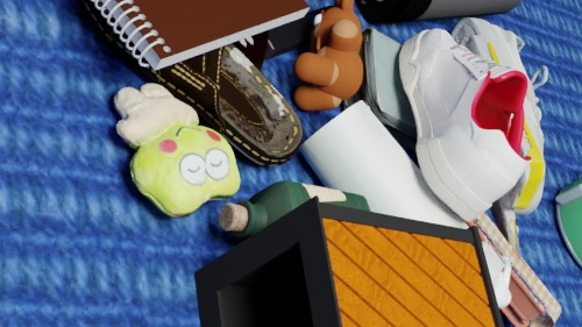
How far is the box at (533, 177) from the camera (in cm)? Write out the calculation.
Opposite edges: (467, 21), (518, 247)
True size across the view: about 23.0 cm
Size in the image = sqrt((518 - 467)^2 + (247 - 21)^2) = 232 px
Focal length: about 1070 px
Depth = focal length * true size / size in the image = 1070 * 23.0 / 232 = 106.1 cm
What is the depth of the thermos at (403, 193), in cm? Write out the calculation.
Opposite edges: (332, 118), (503, 308)
True size across the view: about 22.5 cm
Size in the image = sqrt((503 - 332)^2 + (308 - 118)^2) = 256 px
Depth = focal length * true size / size in the image = 1070 * 22.5 / 256 = 94.0 cm
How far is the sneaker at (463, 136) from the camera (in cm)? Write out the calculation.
Opposite edges: (435, 28), (473, 220)
True size across the view: about 18.1 cm
Size in the image = sqrt((473 - 435)^2 + (220 - 28)^2) = 196 px
Depth = focal length * true size / size in the image = 1070 * 18.1 / 196 = 98.8 cm
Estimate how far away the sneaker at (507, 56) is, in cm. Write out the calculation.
Opposite edges: (471, 18), (530, 213)
True size across the view: about 22.3 cm
Size in the image = sqrt((530 - 471)^2 + (213 - 18)^2) = 204 px
Depth = focal length * true size / size in the image = 1070 * 22.3 / 204 = 117.0 cm
